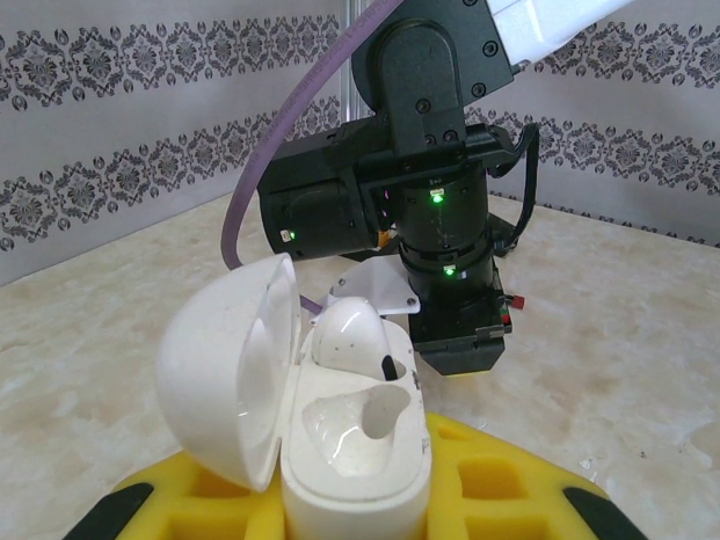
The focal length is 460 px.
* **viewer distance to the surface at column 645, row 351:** 16 inches
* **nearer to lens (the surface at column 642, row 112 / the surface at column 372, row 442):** the surface at column 372, row 442
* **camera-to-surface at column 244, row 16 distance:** 25 inches
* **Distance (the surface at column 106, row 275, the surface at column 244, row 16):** 16 inches
